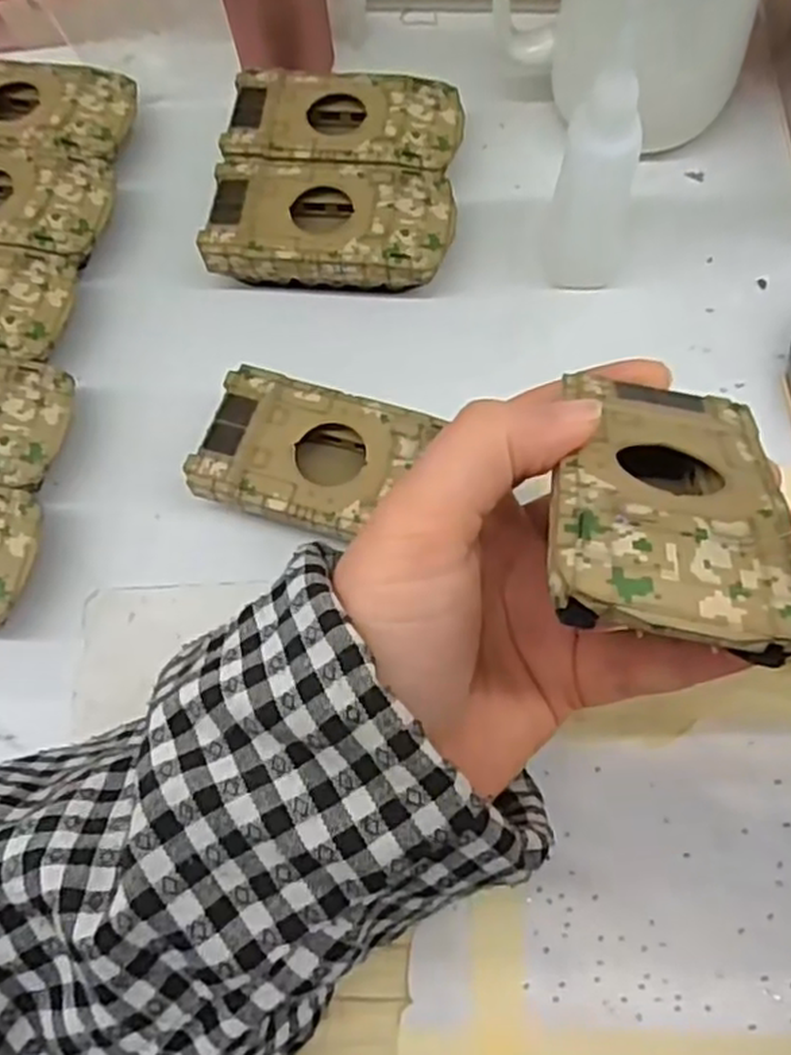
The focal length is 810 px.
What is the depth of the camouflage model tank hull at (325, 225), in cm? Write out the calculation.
Edges: (208, 217), (456, 230)
Real size: about 10.1 cm
Size in the image = sqrt((456 - 208)^2 + (230 - 217)^2) = 248 px
Depth = focal length * real size / size in the image = 810 * 10.1 / 248 = 33.0 cm
